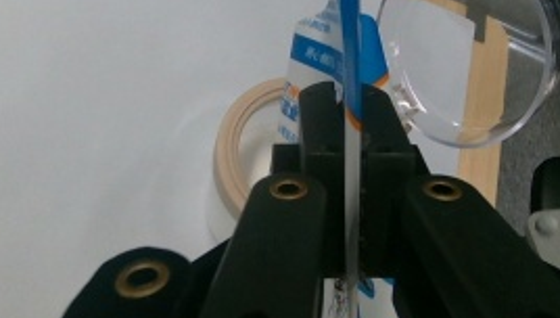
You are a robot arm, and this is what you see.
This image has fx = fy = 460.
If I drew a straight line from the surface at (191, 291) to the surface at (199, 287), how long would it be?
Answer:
approximately 0.3 cm
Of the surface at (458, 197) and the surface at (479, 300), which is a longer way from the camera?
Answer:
the surface at (458, 197)
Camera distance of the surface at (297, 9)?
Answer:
approximately 35.3 cm
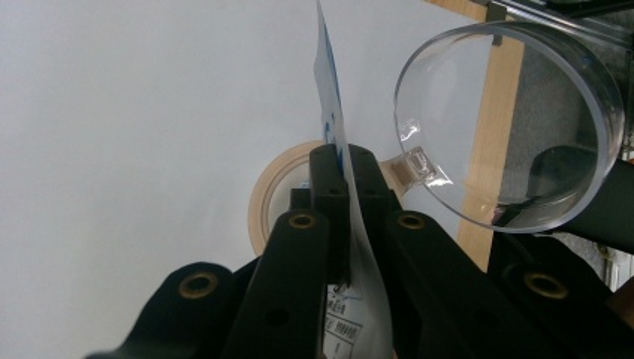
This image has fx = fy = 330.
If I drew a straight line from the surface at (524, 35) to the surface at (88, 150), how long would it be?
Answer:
approximately 27.2 cm
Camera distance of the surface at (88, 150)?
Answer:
approximately 23.8 cm
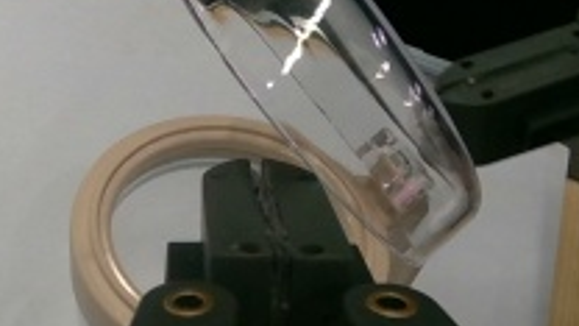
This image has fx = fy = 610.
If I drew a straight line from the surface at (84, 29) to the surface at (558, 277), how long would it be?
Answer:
approximately 28.7 cm
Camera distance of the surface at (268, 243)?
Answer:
approximately 9.0 cm
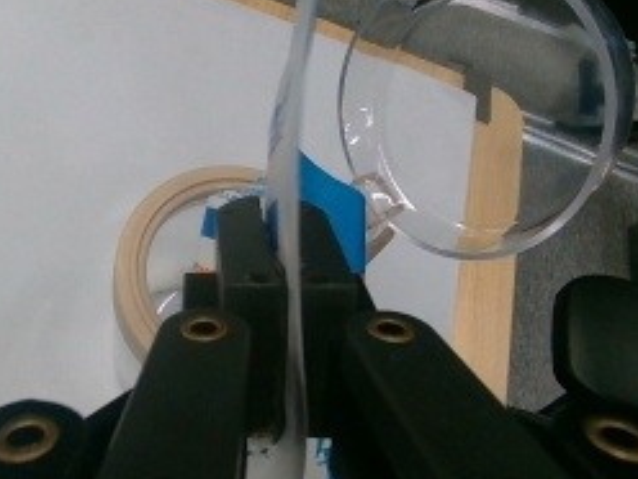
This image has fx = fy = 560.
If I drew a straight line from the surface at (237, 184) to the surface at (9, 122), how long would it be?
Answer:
approximately 16.0 cm
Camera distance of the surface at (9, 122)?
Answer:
approximately 27.1 cm
